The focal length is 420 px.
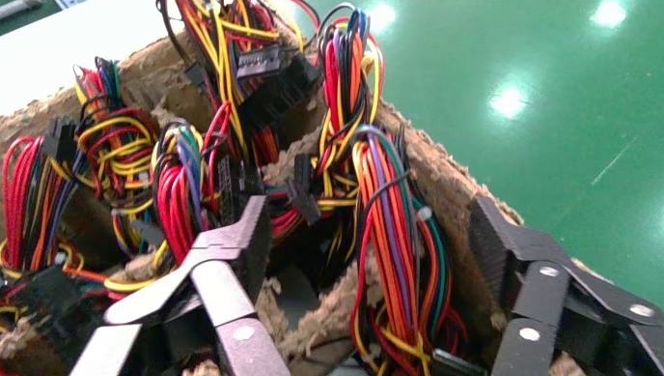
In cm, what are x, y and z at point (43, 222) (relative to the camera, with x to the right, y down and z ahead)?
(-15.1, 1.8, 22.2)

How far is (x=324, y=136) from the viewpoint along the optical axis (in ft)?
0.664

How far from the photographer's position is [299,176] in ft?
0.674

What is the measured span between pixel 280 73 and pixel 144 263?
0.116m

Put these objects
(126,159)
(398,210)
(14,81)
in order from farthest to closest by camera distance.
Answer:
(14,81)
(126,159)
(398,210)

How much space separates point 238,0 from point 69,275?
0.159m

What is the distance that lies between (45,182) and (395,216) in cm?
17.7

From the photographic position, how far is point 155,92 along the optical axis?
0.851ft

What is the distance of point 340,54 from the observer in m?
0.187

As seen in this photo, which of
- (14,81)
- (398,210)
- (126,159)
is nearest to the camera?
(398,210)

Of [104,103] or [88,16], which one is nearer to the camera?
[104,103]

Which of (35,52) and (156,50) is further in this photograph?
(35,52)

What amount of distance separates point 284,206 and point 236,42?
9.0 centimetres

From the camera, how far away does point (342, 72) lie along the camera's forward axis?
18.9cm

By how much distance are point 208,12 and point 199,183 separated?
95mm

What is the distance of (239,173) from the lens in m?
0.204

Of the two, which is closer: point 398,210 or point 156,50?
point 398,210

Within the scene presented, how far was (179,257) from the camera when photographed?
17.0 cm

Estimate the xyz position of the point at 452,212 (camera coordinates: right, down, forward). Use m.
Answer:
(0.054, 0.011, 0.189)

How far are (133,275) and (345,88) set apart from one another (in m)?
0.130

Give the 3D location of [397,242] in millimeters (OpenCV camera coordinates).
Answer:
(25, 21, 164)

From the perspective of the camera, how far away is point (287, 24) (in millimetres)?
245

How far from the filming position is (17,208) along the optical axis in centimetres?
21.0
